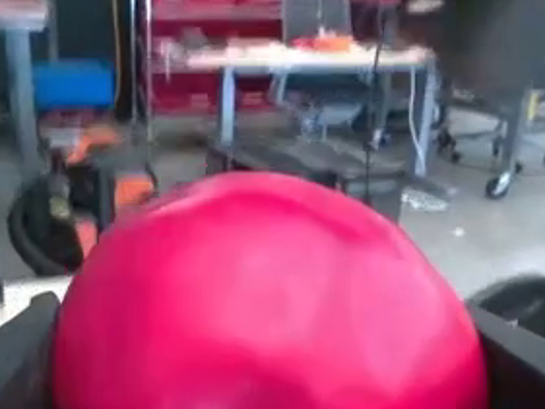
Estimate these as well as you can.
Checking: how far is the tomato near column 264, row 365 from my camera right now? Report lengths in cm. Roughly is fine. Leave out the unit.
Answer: 7
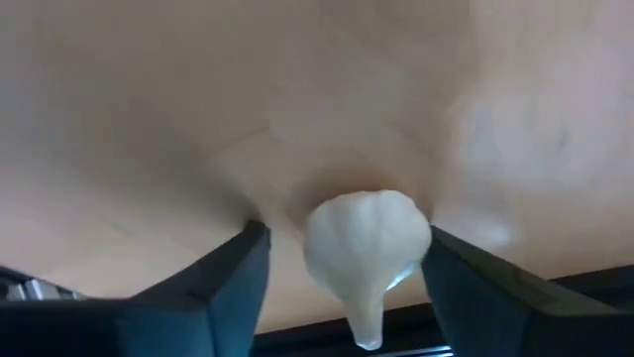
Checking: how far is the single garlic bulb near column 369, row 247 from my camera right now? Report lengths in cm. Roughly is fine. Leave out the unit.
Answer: 8
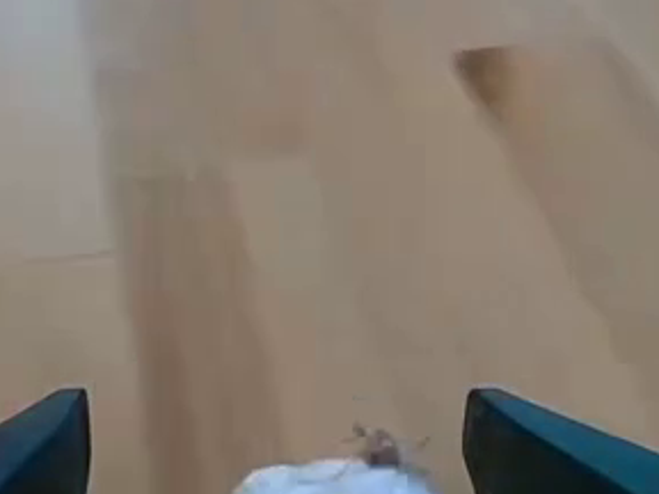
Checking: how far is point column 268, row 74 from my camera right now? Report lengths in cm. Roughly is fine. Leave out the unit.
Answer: 19
